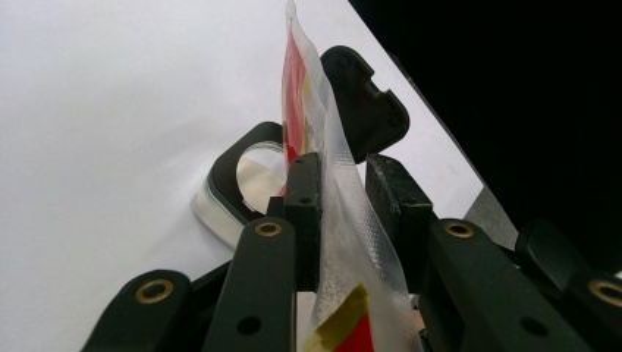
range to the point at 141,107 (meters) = 0.278
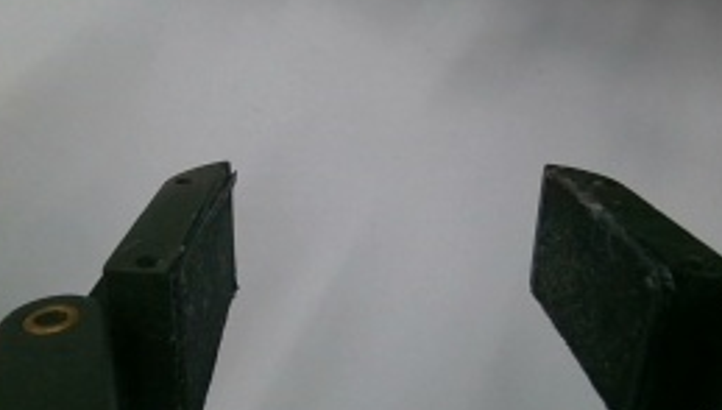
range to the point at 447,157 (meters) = 0.217
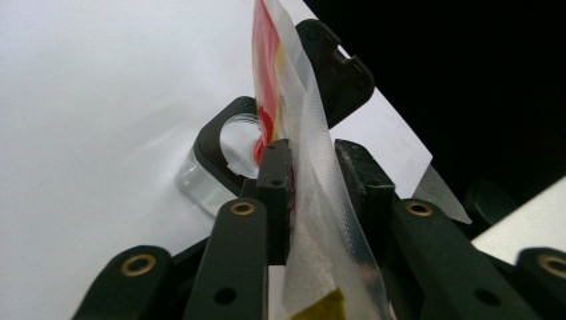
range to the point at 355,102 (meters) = 0.208
